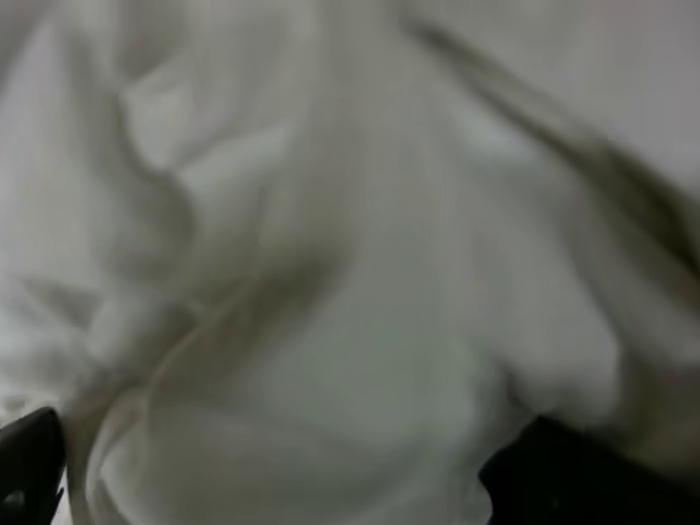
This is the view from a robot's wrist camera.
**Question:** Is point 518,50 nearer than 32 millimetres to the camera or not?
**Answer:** no

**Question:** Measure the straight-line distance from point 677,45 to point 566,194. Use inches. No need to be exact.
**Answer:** 1 inch

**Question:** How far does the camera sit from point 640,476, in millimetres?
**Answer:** 71 millimetres

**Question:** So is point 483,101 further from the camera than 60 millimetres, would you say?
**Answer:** yes

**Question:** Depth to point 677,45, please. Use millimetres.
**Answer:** 71 millimetres

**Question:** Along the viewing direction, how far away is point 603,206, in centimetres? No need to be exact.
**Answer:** 8 centimetres

